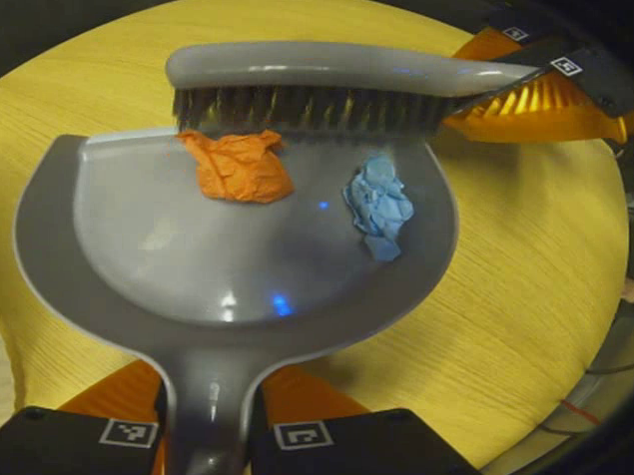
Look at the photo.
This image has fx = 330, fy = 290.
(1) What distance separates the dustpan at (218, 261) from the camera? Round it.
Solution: approximately 6 in
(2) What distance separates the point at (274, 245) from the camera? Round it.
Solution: approximately 7 in
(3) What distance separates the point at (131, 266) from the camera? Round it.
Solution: approximately 6 in
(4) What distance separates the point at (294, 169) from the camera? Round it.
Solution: approximately 7 in
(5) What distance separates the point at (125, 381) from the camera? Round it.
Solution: approximately 3 in
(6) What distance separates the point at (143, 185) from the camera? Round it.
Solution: approximately 6 in
